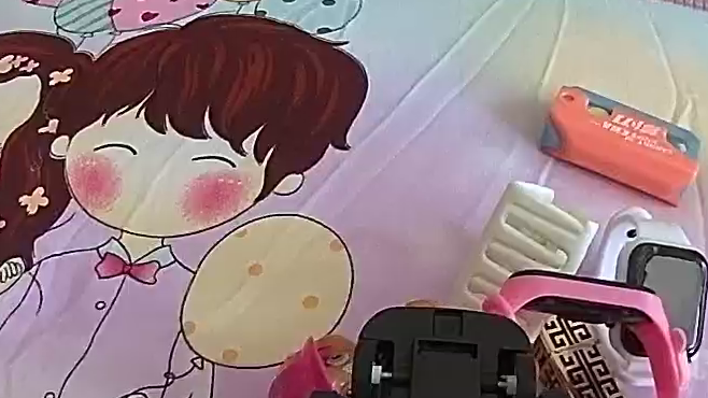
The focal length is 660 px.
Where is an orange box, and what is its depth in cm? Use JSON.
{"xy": [598, 134], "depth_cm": 27.0}
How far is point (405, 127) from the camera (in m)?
0.284
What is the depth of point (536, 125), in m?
0.295
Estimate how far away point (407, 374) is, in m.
0.118
